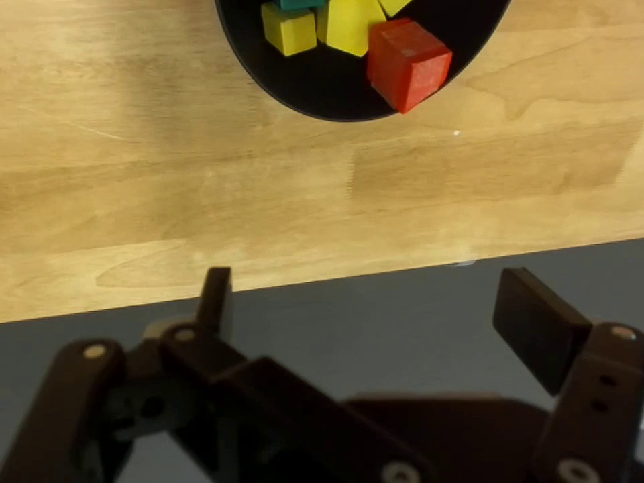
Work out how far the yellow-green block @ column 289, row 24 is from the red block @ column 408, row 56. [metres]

0.074 metres

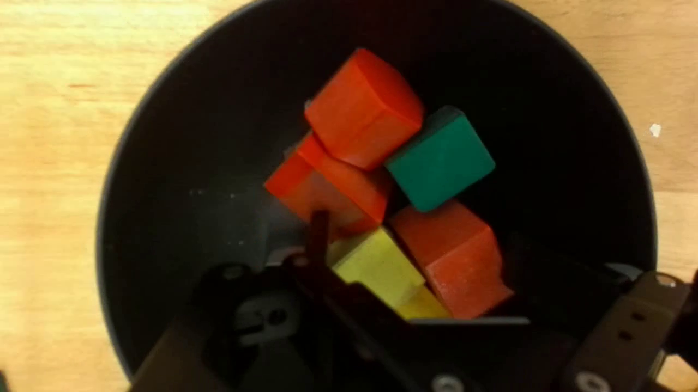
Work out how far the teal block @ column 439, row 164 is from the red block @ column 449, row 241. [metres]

0.029 metres

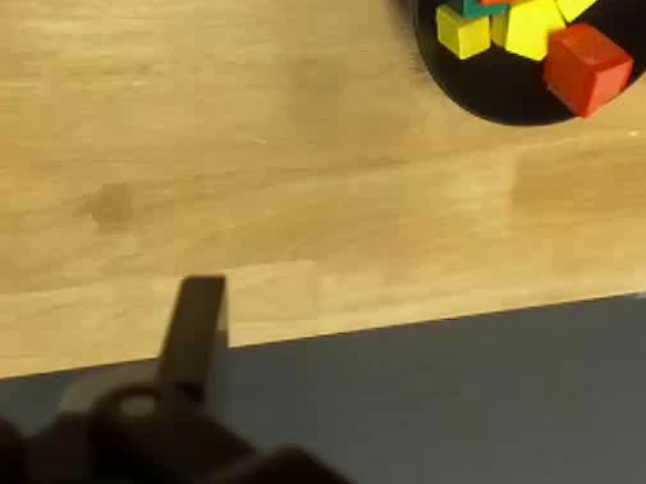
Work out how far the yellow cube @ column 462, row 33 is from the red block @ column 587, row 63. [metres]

0.075 metres

